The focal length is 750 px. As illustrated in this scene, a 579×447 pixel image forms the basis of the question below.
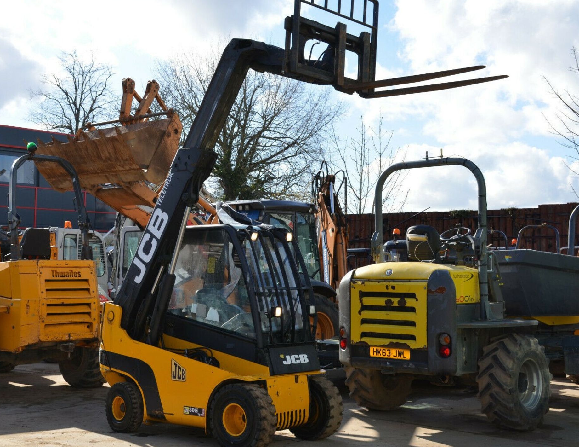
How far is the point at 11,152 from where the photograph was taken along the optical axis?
23.1 meters

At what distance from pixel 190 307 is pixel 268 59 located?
8.19 ft

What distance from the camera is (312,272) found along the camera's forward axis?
12.2 m

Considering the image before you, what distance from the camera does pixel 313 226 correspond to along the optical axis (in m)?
12.3

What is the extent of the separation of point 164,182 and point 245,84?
23.4 metres

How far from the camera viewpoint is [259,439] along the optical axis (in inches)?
245

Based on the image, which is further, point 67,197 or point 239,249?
point 67,197

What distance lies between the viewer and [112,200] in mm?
10067

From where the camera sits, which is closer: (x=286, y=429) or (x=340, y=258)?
(x=286, y=429)

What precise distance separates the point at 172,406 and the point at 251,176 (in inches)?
924

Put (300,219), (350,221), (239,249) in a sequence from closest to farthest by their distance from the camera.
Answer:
1. (239,249)
2. (300,219)
3. (350,221)

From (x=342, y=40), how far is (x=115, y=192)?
4.31 meters

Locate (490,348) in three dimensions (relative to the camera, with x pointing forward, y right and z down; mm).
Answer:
(7355, 1970, 1221)

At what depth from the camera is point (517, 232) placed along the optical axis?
18.6 meters

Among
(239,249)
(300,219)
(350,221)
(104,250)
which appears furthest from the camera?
(350,221)

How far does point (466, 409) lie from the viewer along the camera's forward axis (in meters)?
8.83

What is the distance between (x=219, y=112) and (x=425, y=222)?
14.3 meters

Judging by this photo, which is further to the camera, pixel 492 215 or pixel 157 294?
pixel 492 215

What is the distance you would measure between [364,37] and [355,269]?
246cm

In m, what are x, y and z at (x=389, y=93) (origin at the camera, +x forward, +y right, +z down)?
(6.60, 0.88, -1.14)

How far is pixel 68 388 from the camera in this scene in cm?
1042

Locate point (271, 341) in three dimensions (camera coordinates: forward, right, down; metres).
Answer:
(6.80, -0.16, 1.07)

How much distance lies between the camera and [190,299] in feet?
23.5
